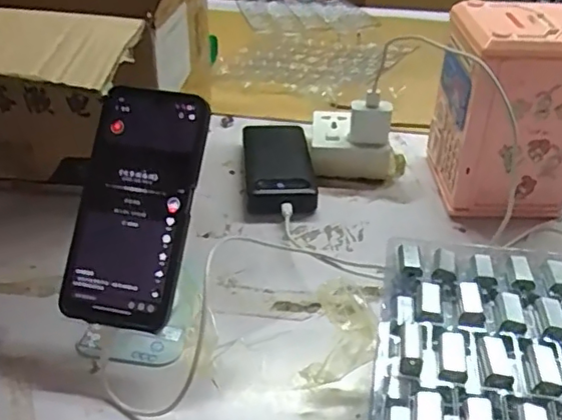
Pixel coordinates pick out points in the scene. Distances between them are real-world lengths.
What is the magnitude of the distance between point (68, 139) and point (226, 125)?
22.2 cm

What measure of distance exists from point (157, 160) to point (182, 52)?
19.9cm

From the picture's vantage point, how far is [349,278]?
498 millimetres

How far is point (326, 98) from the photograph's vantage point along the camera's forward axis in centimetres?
79.3

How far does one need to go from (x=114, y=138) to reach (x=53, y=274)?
150 mm

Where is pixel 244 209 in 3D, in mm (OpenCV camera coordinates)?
(-36, 0, 607)

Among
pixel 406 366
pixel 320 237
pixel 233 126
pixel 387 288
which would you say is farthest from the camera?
pixel 233 126

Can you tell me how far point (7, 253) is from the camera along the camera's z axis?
1.814 feet

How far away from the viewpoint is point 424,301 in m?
0.356

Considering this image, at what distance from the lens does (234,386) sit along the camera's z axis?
0.433m

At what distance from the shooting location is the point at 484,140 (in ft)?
1.826

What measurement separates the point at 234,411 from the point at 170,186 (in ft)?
0.549

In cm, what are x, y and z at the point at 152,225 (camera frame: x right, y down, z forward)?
(-9.2, 1.1, 43.5)

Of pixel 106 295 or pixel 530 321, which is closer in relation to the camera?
pixel 530 321

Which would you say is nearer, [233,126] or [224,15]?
[233,126]

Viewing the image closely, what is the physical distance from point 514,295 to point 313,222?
264 millimetres

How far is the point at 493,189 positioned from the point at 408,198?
3.61 inches

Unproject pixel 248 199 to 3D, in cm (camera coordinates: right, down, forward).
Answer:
(-3.2, -1.1, 60.7)

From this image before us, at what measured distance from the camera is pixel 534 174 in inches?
22.62

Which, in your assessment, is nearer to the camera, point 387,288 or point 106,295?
point 387,288

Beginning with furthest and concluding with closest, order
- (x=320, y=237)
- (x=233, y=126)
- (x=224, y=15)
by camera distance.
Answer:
(x=224, y=15) > (x=233, y=126) > (x=320, y=237)

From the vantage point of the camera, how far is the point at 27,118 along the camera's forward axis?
0.573 metres

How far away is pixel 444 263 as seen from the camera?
0.386 m
